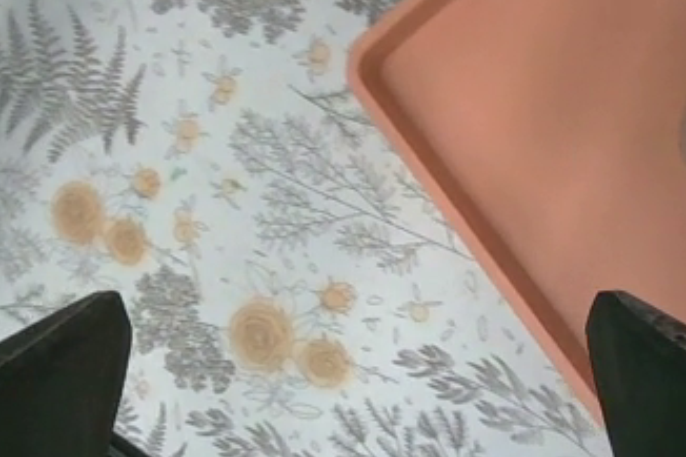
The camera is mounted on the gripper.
Suppose the arm on whichever side of the frame is closer handles the pink tray at 529,78. Is that the right-side arm? -> Yes
One statement says the pink tray at 529,78 is right of the image centre; another says it is left. Which should be rejected, the second or the first? -> The second
